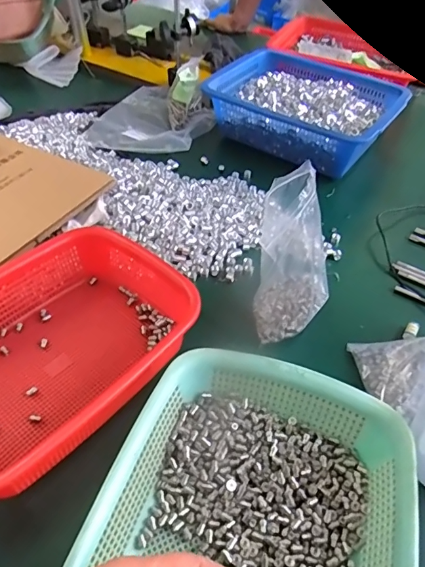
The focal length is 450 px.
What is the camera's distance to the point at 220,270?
0.602 m

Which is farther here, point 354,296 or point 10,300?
point 354,296

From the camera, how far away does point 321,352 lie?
527 mm

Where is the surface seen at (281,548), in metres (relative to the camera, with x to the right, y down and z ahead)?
(0.056, 0.214, 0.367)

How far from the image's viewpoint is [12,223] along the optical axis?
1.887 ft

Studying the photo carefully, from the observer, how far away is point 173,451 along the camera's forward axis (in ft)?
1.365

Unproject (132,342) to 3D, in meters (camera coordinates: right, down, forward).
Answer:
(-0.090, 0.066, 0.507)

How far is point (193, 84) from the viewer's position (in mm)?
856

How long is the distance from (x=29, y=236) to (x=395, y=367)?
450mm

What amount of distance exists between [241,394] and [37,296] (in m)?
0.276

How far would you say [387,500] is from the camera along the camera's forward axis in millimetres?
364

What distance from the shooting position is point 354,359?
0.518 meters

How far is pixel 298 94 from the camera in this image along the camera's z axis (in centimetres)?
82.2

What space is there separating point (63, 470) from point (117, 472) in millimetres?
93

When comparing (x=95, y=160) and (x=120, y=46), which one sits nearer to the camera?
(x=95, y=160)

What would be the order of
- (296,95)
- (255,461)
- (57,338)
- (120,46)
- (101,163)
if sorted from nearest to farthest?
(255,461)
(57,338)
(101,163)
(296,95)
(120,46)

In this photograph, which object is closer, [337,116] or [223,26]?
[337,116]

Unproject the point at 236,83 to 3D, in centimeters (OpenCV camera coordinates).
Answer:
(4.5, -37.7, 85.4)

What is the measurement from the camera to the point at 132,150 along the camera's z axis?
774 millimetres

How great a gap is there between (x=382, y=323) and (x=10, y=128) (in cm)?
70.8

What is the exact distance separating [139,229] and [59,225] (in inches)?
4.12

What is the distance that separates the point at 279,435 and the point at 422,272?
33.1 cm

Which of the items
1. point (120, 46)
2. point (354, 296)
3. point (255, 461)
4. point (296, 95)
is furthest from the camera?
point (120, 46)
